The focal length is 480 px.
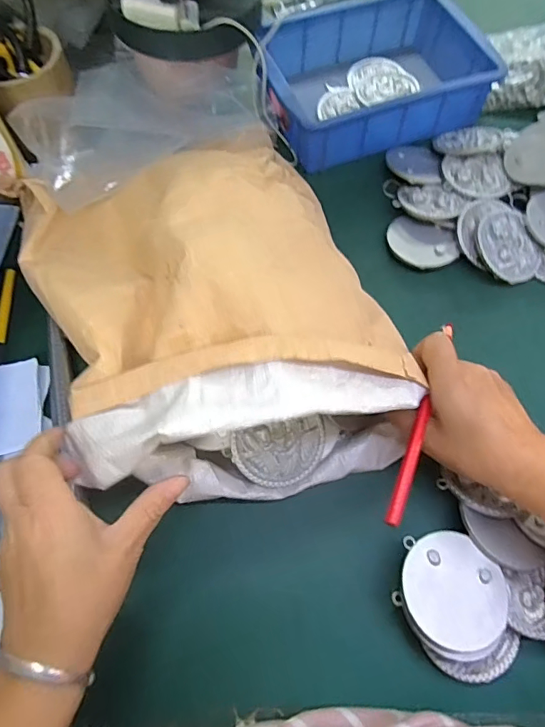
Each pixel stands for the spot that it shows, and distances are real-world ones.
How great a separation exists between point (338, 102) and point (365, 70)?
0.241 ft

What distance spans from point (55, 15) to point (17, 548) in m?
0.576

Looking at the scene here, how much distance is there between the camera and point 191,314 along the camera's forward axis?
32.7 centimetres

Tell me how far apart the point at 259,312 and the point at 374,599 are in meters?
0.228

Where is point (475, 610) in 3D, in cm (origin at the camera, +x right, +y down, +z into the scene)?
(13.8, 16.8, 33.0)

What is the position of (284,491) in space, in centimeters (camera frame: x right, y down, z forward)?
(0.9, 10.0, 38.0)

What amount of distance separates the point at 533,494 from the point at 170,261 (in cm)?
29.5

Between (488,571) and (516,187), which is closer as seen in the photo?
(488,571)

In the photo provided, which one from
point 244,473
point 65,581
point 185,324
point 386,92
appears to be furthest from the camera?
point 386,92

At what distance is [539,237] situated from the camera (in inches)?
18.67

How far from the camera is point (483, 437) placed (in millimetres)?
319

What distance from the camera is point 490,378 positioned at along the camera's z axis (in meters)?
0.339

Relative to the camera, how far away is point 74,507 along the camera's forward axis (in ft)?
0.915

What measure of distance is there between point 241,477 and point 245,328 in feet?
0.415

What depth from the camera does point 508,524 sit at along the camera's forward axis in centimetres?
36.3

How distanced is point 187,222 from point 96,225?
10.7 cm

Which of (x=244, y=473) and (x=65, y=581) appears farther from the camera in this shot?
(x=244, y=473)

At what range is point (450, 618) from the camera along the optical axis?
327 mm

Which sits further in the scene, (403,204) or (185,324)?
(403,204)

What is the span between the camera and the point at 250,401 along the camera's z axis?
0.288m

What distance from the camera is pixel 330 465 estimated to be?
0.388 m

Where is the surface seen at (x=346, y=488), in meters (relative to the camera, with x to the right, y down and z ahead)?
(0.059, 0.100, 0.391)

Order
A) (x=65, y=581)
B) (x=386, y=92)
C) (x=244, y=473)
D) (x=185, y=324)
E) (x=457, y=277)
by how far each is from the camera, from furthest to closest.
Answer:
(x=386, y=92) > (x=457, y=277) > (x=244, y=473) > (x=185, y=324) > (x=65, y=581)
